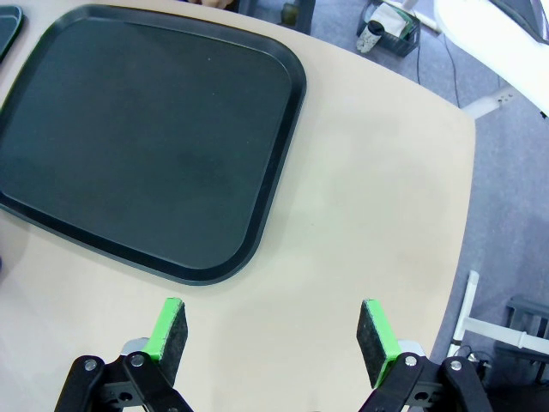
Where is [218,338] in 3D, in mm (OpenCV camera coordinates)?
(-55, 122, 283)

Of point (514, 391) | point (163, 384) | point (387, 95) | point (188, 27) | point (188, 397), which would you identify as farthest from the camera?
point (514, 391)

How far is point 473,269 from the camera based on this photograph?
1.25 m

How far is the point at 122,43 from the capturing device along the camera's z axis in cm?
28.9

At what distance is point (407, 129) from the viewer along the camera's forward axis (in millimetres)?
332

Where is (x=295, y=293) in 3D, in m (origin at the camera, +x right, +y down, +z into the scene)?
(0.020, 0.078, 0.298)

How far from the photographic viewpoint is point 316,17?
4.149 ft

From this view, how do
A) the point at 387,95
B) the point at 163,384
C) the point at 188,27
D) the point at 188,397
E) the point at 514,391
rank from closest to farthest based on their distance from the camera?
the point at 163,384, the point at 188,397, the point at 188,27, the point at 387,95, the point at 514,391

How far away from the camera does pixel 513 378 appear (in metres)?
1.23

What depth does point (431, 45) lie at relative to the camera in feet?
4.37

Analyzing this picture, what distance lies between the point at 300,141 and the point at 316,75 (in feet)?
0.27

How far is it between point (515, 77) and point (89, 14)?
659 mm

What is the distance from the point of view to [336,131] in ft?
1.04

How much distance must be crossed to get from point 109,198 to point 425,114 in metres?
0.37

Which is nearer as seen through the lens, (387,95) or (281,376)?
(281,376)

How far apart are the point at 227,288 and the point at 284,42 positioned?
274 mm

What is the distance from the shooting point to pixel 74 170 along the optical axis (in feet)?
0.89

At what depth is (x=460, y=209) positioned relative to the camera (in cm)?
33.5

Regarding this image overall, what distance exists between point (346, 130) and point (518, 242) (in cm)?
161.2

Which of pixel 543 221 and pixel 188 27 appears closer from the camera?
pixel 188 27

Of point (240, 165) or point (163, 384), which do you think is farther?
point (240, 165)

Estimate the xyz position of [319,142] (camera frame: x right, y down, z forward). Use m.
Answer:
(0.046, -0.073, 0.314)

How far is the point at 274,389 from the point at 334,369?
0.07 m
